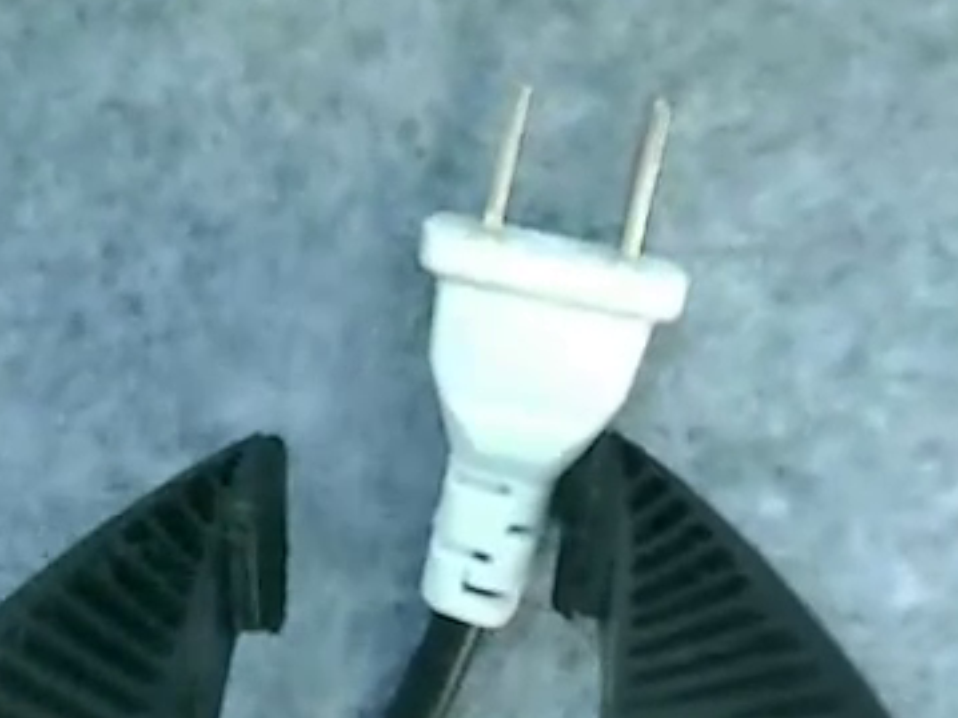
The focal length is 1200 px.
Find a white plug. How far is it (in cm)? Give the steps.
Pixel: (545, 318)
Endpoints: (430, 357), (641, 357)
Size in the image = 641 - 430 = 211 px
Actual size: about 1.9 cm
Distance = focal length * actual size / size in the image = 1200 * 1.9 / 211 = 10.8 cm
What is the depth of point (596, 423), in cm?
10.9
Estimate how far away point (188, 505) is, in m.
0.11
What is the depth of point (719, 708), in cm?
8.7
